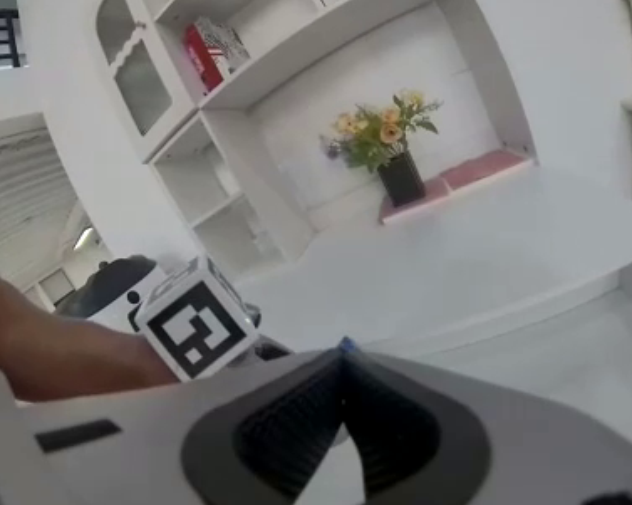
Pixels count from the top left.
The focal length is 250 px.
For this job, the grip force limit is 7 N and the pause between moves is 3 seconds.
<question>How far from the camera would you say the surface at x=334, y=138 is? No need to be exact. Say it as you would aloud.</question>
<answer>Seventy centimetres.</answer>
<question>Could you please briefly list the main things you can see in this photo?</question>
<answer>Flowers in a dark pot, white shelves, a glass-fronted cabinet, a marker cube, an arm and a gripper</answer>
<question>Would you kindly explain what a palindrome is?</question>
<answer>A palindrome is a word or phrase that reads the same forwards and backwards, such as "level".</answer>
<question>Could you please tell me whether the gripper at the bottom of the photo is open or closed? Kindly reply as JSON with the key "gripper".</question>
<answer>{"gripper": "closed"}</answer>
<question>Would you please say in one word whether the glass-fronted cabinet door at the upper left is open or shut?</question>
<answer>Shut</answer>
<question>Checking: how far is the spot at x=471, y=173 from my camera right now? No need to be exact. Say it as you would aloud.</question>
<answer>Fifty-six centimetres.</answer>
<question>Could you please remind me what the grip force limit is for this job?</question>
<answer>The limit is 7 N.</answer>
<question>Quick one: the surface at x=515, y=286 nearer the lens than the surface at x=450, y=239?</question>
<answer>Yes.</answer>
